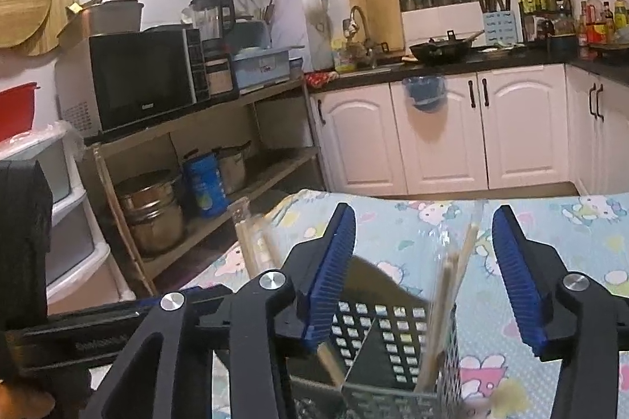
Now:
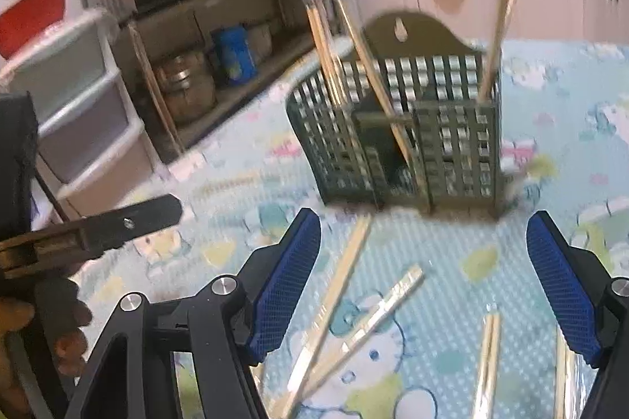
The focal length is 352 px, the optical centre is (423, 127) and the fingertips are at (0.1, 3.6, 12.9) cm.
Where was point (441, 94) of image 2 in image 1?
[389, 346]
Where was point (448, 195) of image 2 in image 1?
out of view
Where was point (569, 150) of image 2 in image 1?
[543, 369]
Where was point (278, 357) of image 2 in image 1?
out of view
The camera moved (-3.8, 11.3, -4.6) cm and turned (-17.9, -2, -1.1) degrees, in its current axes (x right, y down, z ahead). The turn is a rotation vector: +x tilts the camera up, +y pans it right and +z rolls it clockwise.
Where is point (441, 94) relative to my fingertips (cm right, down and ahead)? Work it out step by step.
Same point in image 1: (389, 346)
Lens distortion: too large to triangulate
Depth by eye ≈ 32.2 cm
Right of the camera = (x - centre x) × depth / focal length = (441 - 423) × 32.2 / 352 = 1.6 cm
Down from the camera = (y - centre y) × depth / focal length = (94 - 127) × 32.2 / 352 = -3.0 cm
Offset = (right, down, depth) - fingertips = (1.6, -3.0, 32.2) - (0.1, 3.6, 12.9) = (1.5, -6.6, 19.3) cm
Between the fingers? no
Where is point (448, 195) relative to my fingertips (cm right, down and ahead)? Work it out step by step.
Same point in image 1: out of view, so can't triangulate
Depth by eye ≈ 29.7 cm
Right of the camera = (x - centre x) × depth / focal length = (448 - 423) × 29.7 / 352 = 2.1 cm
Down from the camera = (y - centre y) × depth / focal length = (195 - 127) × 29.7 / 352 = 5.7 cm
Offset = (right, down, depth) - fingertips = (2.1, 5.7, 29.7) - (0.1, 3.6, 12.9) = (2.0, 2.1, 16.8) cm
Between the fingers? no
